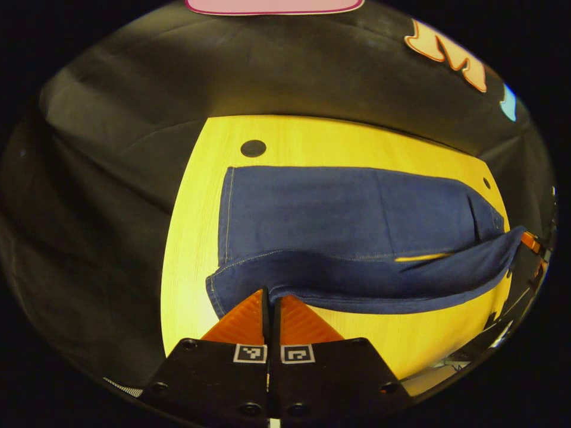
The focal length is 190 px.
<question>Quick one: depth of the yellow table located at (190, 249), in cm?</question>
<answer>28.2 cm or so.</answer>
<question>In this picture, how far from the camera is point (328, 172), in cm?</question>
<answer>36.0 cm or so.</answer>
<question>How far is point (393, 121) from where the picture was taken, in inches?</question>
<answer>About 15.9 in.</answer>
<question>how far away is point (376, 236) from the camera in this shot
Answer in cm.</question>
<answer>30.6 cm.</answer>
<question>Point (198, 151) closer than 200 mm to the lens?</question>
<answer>No.</answer>
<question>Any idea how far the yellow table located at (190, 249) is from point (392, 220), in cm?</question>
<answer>Around 36.7 cm, point to point.</answer>
